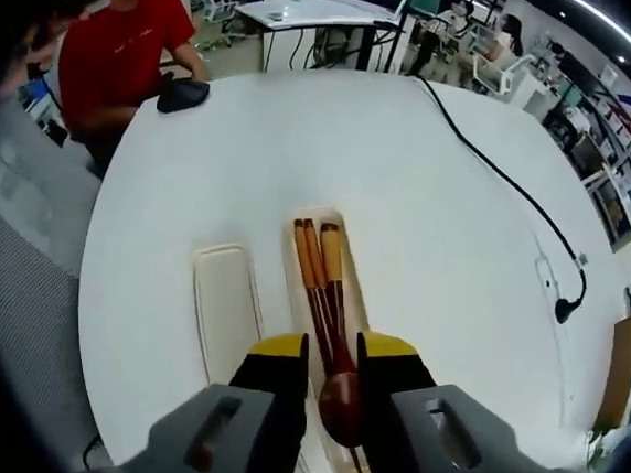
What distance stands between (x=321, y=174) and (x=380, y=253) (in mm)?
103

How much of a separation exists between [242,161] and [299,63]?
1.895 m

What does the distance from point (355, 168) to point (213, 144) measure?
0.177 m

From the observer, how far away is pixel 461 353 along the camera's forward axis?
165 mm

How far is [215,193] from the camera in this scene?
0.730ft

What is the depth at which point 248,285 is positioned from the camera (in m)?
0.185

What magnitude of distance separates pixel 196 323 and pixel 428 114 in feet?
1.431

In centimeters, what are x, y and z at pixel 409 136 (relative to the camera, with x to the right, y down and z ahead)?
(13.2, -14.2, 28.8)

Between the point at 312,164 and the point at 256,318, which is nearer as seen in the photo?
the point at 256,318

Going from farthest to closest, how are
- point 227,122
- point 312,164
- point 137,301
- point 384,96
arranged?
point 384,96 → point 227,122 → point 312,164 → point 137,301

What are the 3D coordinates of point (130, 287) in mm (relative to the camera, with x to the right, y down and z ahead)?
(-181, 51, 171)

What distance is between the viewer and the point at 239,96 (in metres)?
0.307

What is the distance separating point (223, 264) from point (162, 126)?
0.261m

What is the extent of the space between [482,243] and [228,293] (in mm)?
269

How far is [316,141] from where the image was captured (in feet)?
0.869

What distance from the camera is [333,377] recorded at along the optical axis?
5.62 inches

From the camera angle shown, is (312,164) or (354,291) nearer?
(354,291)

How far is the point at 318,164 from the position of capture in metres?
0.247

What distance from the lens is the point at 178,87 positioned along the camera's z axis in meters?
0.274

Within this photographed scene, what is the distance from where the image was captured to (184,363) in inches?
5.88

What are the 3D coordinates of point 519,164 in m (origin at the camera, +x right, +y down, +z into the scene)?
(0.392, -0.137, 0.306)

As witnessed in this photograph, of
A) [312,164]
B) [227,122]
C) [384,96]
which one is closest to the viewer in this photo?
[312,164]

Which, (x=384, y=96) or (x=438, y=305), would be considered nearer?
(x=438, y=305)
